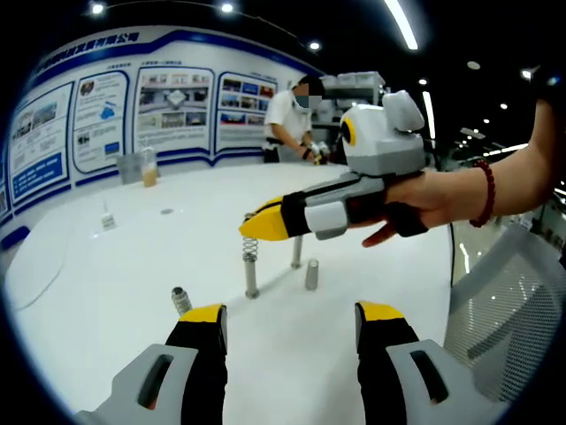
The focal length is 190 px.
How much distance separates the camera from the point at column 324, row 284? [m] 0.240 meters
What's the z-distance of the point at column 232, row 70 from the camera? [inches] 70.7 inches
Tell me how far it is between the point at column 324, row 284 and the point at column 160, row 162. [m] 2.184 meters
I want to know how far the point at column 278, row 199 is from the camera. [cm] 20.1 centimeters
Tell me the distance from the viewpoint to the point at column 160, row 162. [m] 1.691 meters
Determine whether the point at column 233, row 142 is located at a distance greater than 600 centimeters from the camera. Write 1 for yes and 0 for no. 0
